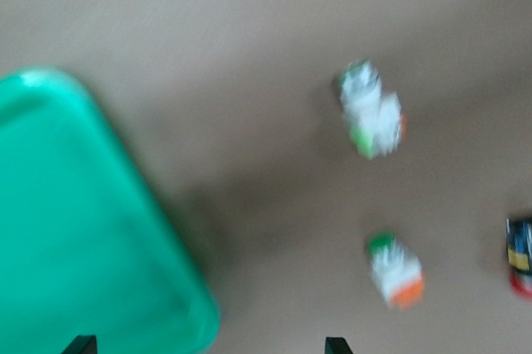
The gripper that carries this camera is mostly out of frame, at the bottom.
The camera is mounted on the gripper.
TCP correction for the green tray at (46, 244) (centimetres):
14.8 left, then 1.1 up
